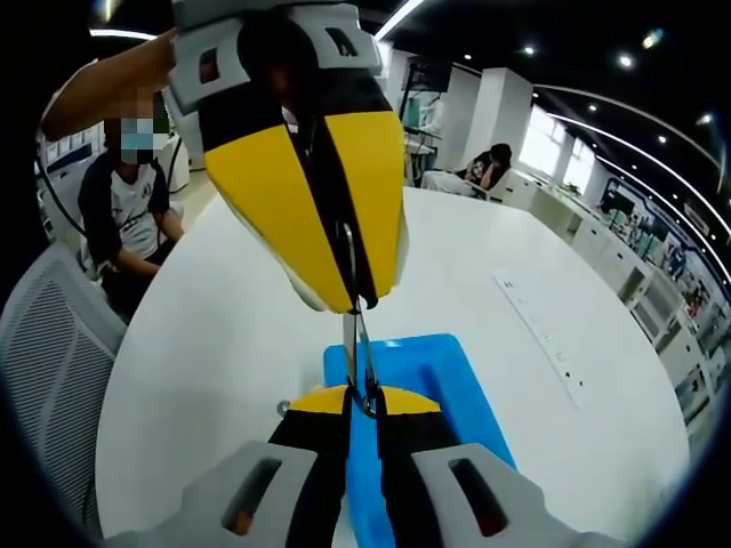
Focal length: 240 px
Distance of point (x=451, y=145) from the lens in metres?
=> Close to 3.749 meters.
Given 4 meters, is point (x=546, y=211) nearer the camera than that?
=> Yep.
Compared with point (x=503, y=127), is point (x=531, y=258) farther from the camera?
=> Nope.
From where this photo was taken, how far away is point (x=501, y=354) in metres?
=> About 0.267 meters.
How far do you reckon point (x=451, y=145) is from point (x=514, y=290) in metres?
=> 4.357 meters
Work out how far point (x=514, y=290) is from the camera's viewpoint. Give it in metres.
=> It's roughly 0.383 meters from the lens.
